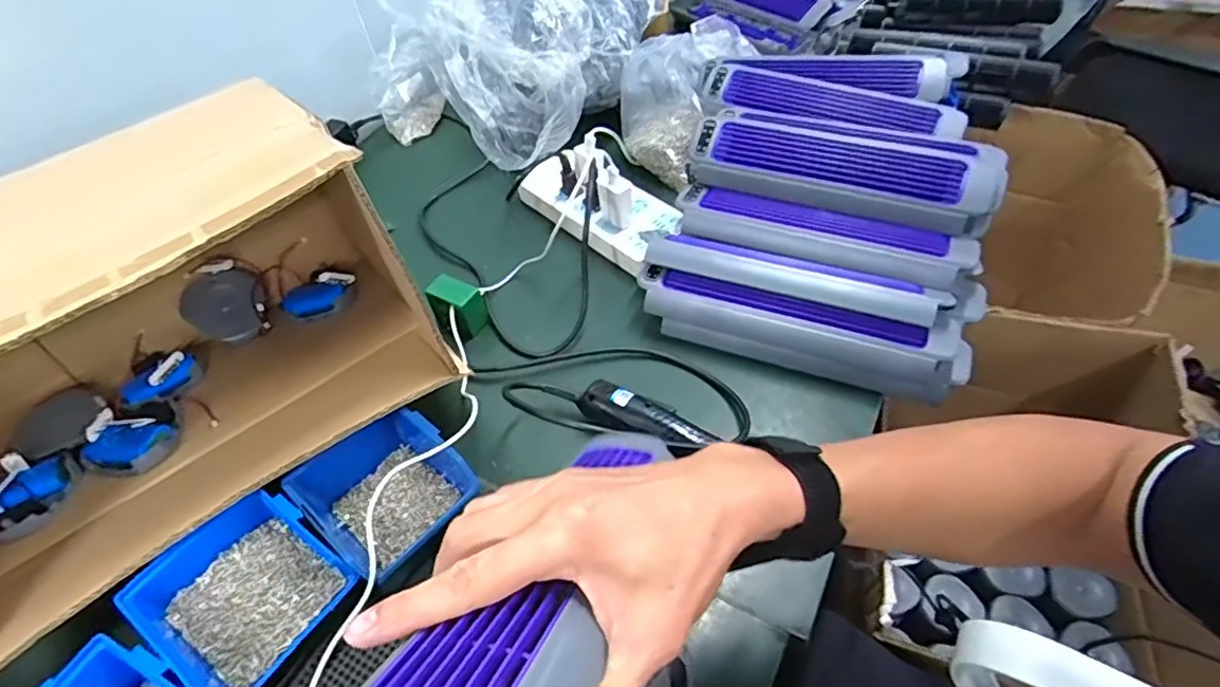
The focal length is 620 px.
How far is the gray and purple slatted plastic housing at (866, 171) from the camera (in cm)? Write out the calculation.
Opposite edges: (692, 144), (999, 202)
Actual size ≈ 33.5 cm
Size in pixels = √((999 − 692)² + (202 − 144)²) = 312 px
Depth = focal length × actual size ÷ size in pixels = 620 × 33.5 ÷ 312 = 66.6 cm
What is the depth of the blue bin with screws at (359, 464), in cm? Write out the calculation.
Opposite edges: (321, 536), (437, 429)
Actual size ≈ 13.3 cm
Size in pixels = √((437 − 321)² + (536 − 429)²) = 158 px
Depth = focal length × actual size ÷ size in pixels = 620 × 13.3 ÷ 158 = 52.2 cm
